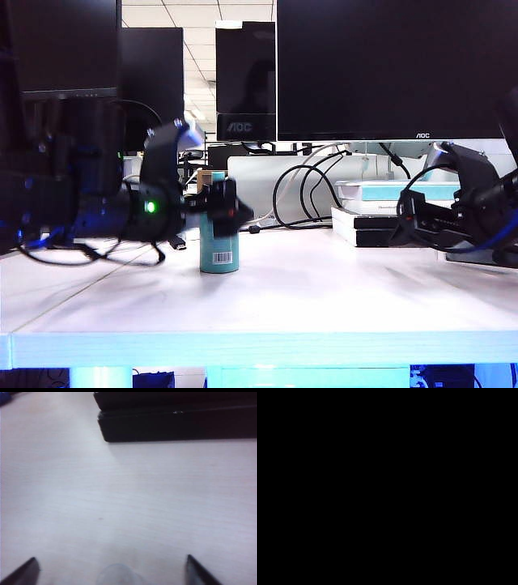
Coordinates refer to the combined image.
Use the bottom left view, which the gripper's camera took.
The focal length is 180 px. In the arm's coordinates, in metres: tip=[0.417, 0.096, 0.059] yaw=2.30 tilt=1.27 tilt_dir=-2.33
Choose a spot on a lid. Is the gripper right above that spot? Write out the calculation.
Lid: pixel (117, 575)
Where the gripper would land: (125, 571)
Gap right in the picture ≈ -0.005 m
Gap up in the picture ≈ -0.001 m
Picture right, in the arm's axes = (cos(yaw), sin(yaw)) = (cos(2.30), sin(2.30)) = (-0.666, 0.746)
Picture up, in the arm's axes = (-sin(yaw), cos(yaw)) = (-0.746, -0.666)
Move = gap right × picture right + gap up × picture up = -0.005 × (-0.666, 0.746) + (-0.001) × (-0.746, -0.666) = (0.004, -0.003) m
Goal = tip + move = (0.417, 0.096) + (0.004, -0.003) = (0.421, 0.093) m
Distance to move = √(0.004² + (-0.003)²) = 0.005 m
Lined up (within 0.02 m)? 0.005 < 0.02, so yes
